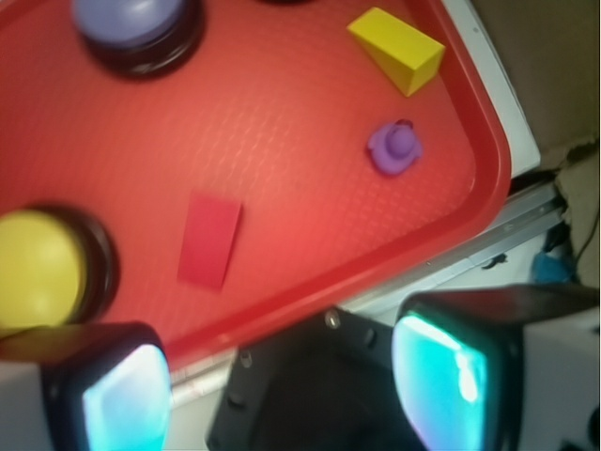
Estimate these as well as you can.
From where the picture was taken, point (221, 383) is about 205 mm away.
Along the camera's viewing axis, point (333, 190) is 212 mm out.
The Euclidean distance from point (221, 383) to point (544, 107) measures 305 mm.
